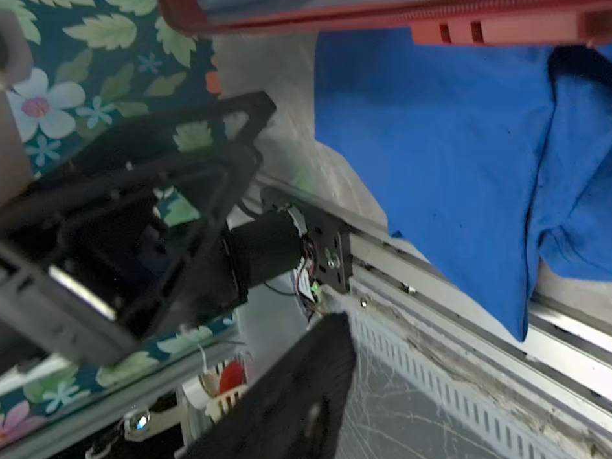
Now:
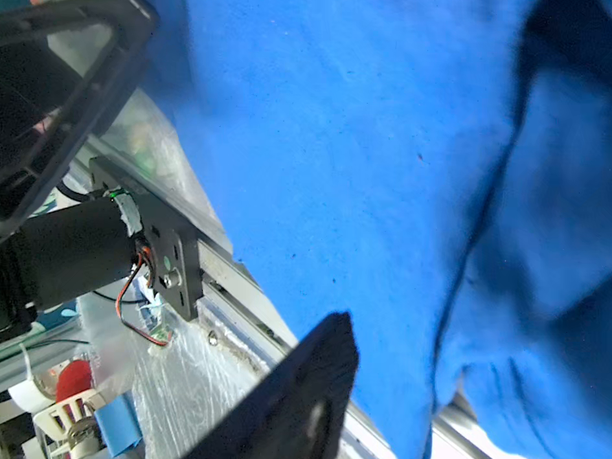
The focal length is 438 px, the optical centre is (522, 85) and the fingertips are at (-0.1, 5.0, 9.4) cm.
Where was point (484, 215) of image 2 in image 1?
[544, 151]
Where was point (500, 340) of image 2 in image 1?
[557, 211]
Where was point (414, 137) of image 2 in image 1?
[505, 123]
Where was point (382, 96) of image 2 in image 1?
[484, 104]
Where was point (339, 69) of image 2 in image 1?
[459, 95]
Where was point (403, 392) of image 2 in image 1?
[508, 269]
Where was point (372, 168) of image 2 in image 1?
[489, 147]
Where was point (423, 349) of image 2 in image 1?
[518, 235]
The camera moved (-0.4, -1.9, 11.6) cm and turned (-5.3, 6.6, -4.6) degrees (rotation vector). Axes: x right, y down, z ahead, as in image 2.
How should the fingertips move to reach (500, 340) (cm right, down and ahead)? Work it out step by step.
In image 1: (557, 211)
Lens distortion: small
Corrected for the turn = (557, 211) rotated by (5.3, -6.6, 4.6) degrees = (498, 168)
Shift in y = 168 - 340 = -172 px
Pixels from centre = 168 - 85 = 83 px
Depth = (focal length × move down - pixels from centre × move ahead) / shift = (438 × (-1.9) - 83 × 11.6) / (-172) = (-832.2 - 962.8) / (-172) = -1795 / (-172) = 10.4 cm
Right of the camera ≈ -0.6 cm
Down from the camera ≈ 5.6 cm
Offset = (right, down, depth) - fingertips = (-0.6, 5.6, 10.4) - (-0.1, 5.0, 9.4) = (-0.5, 0.6, 1.0) cm
Would the fingertips close on that exact spot? maybe
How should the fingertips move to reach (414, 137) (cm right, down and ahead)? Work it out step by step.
In image 1: (505, 123)
Lens distortion: small
Corrected for the turn = (505, 123) rotated by (5.3, -6.6, 4.6) degrees = (453, 79)
Shift in y = 79 - 137 = -58 px
Pixels from centre = 79 - 85 = -6 px
Depth = (focal length × move down - pixels from centre × move ahead) / shift = (438 × (-1.9) - (-6) × 11.6) / (-58) = (-832.2 - (-69.6)) / (-58) = -762.6 / (-58) = 13.1 cm
Right of the camera = (x - centre x) × depth / focal length = (414 - 522) × 13.1 / 438 = -3.2 cm
Down from the camera = (y - centre y) × depth / focal length = (137 - 85) × 13.1 / 438 = 1.6 cm
Offset = (right, down, depth) - fingertips = (-3.2, 1.6, 13.1) - (-0.1, 5.0, 9.4) = (-3.1, -3.4, 3.7) cm
Would the fingertips close on that exact spot? no
